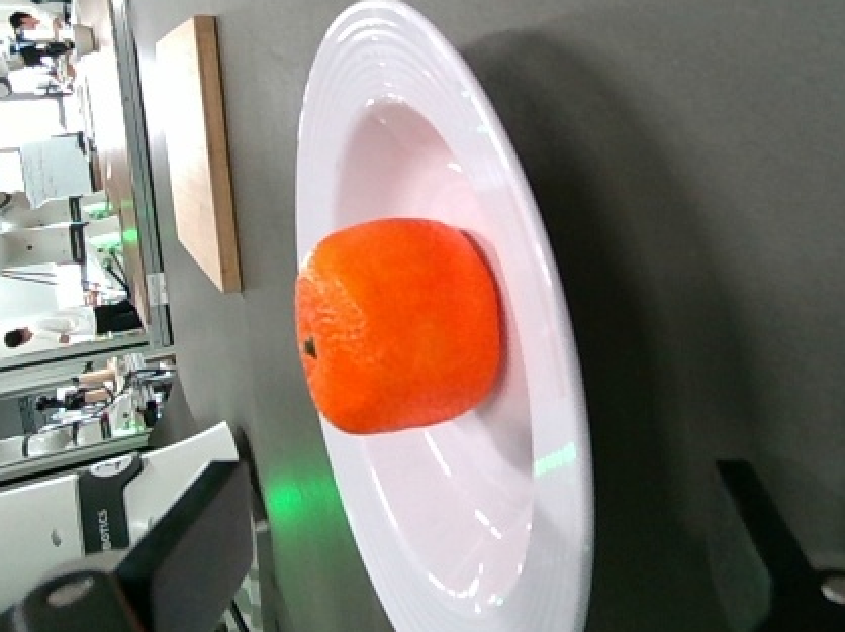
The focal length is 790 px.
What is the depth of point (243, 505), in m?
0.150
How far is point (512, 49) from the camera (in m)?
0.231
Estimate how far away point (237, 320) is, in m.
0.724
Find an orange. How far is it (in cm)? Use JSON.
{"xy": [395, 293], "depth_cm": 22.3}
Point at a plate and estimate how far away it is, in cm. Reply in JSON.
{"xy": [472, 509], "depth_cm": 25.6}
